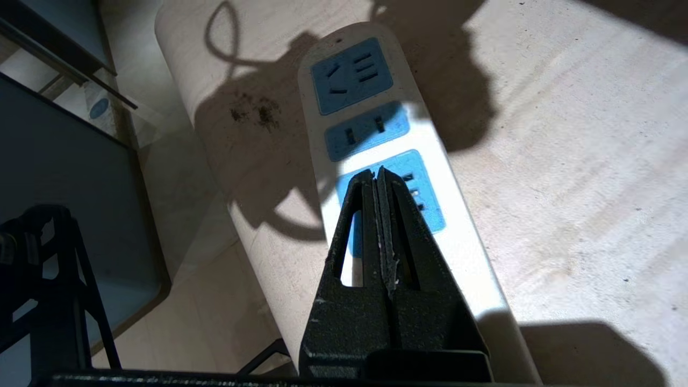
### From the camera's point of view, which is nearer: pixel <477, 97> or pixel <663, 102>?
pixel <663, 102>

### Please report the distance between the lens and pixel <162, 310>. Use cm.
118.4 cm

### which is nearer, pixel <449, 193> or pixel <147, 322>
pixel <449, 193>

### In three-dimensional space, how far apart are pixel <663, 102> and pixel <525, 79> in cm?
4.7 cm

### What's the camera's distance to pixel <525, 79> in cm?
14.7 cm

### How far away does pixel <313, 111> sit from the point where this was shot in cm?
15.2 cm

